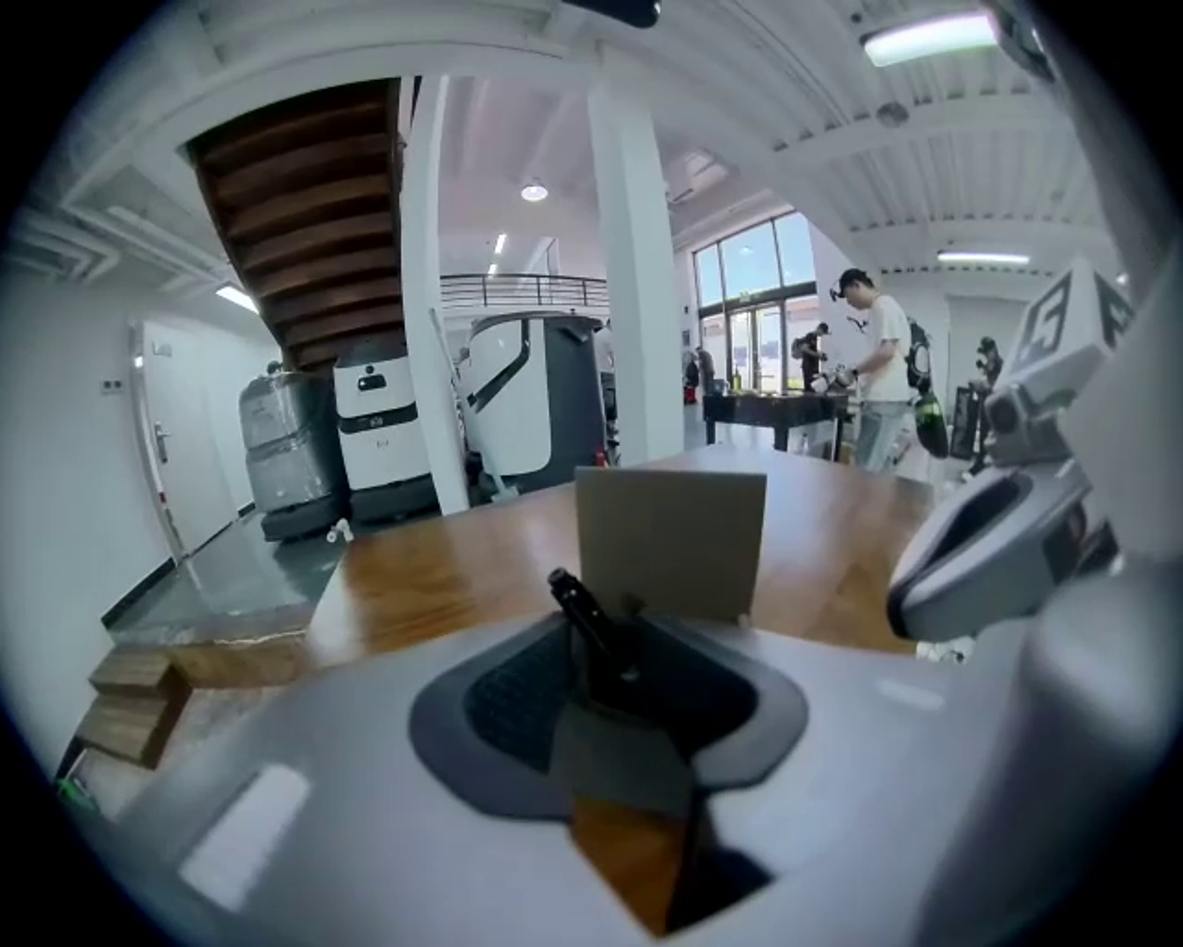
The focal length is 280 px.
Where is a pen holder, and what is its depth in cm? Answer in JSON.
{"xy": [670, 542], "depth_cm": 11.7}
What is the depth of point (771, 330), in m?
5.36
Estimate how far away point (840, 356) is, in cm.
400.4
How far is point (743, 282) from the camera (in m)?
5.47
